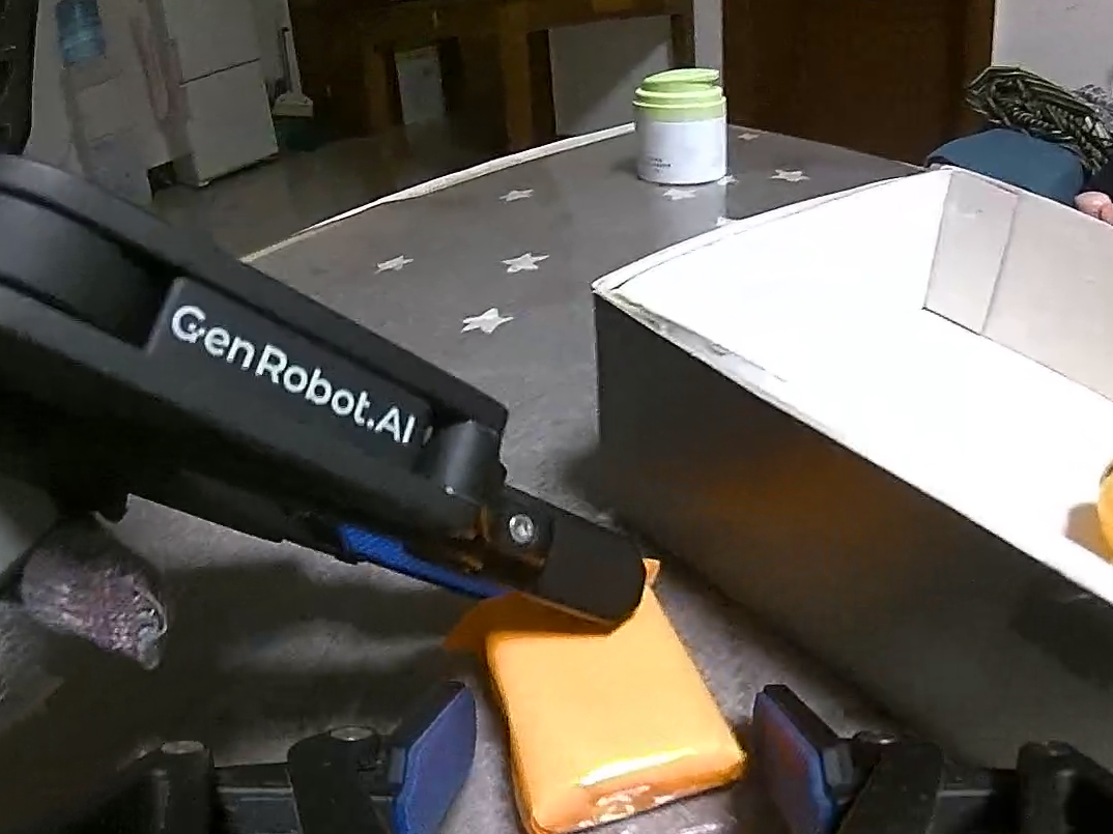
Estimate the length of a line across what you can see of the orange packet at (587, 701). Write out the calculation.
Real size ≈ 4.0 cm
Edge pixels: (504, 735), (693, 659)
Size in pixels = √((693 − 504)² + (735 − 659)²) = 204 px
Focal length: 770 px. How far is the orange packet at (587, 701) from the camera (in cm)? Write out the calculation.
Depth = focal length × real size / size in pixels = 770 × 4.0 / 204 = 15.1 cm
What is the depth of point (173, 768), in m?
0.078
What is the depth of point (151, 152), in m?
3.431
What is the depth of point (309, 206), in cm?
288.5
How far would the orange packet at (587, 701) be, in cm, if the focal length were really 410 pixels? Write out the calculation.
Depth = focal length × real size / size in pixels = 410 × 4.0 / 204 = 8.0 cm
